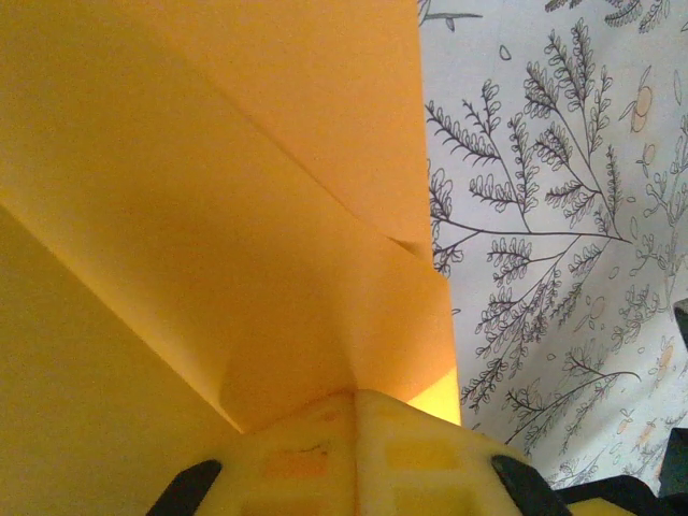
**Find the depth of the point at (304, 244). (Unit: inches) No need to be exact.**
About 3 inches

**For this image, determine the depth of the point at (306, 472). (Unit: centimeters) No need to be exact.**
About 6 centimeters

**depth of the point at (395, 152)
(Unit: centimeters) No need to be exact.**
About 8 centimeters

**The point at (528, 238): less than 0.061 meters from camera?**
No

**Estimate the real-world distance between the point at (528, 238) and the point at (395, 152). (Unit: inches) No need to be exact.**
About 2 inches

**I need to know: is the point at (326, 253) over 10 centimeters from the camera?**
No

